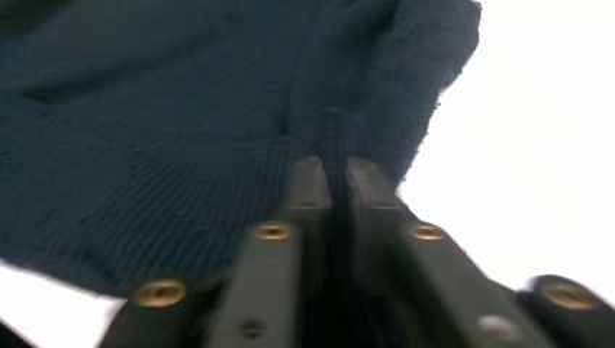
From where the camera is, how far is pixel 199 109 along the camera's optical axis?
198 mm

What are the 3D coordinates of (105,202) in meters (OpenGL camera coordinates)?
(-0.094, -0.013, -0.146)

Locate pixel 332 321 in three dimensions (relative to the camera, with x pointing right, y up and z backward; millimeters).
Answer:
(8, -43, -91)

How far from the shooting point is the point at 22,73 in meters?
0.222

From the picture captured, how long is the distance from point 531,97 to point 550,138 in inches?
1.36

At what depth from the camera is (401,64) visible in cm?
20.0

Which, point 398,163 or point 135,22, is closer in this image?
point 398,163

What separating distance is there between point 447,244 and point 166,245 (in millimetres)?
101

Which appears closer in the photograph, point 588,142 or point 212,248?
point 212,248

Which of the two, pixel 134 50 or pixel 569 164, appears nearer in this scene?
pixel 569 164

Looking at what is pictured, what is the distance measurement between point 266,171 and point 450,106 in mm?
117

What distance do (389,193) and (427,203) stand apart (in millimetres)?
63

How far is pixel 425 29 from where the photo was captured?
0.693 ft

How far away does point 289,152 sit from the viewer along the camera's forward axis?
167 mm

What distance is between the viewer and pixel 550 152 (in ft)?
0.536

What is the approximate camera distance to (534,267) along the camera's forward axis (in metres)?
0.113

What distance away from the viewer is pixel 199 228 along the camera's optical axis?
5.15 inches

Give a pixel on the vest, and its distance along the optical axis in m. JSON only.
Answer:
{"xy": [180, 109], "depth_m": 0.198}
